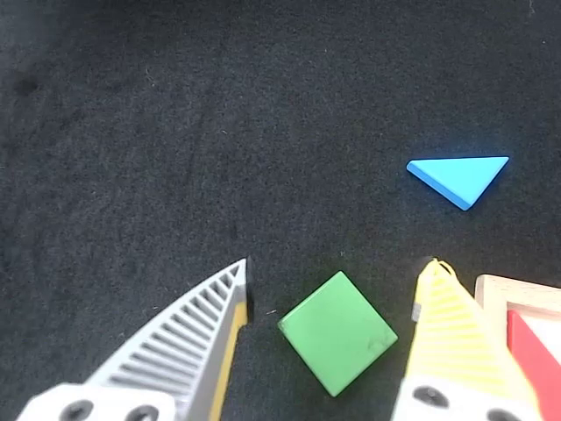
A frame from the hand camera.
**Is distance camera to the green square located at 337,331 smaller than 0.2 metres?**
yes

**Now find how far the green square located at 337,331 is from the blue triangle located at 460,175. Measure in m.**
0.093

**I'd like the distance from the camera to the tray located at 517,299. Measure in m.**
0.166

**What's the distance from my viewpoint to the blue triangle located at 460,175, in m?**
0.187

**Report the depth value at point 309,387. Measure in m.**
0.161

